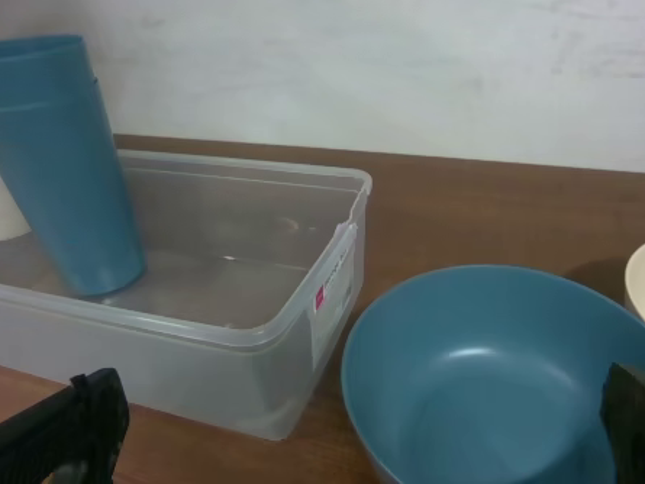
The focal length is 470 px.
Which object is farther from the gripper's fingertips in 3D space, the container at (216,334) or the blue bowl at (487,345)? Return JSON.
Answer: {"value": "blue bowl"}
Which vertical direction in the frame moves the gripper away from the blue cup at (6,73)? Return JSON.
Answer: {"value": "down"}
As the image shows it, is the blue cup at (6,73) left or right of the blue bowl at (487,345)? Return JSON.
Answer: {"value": "left"}
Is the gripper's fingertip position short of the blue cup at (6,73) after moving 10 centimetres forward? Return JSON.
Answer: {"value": true}
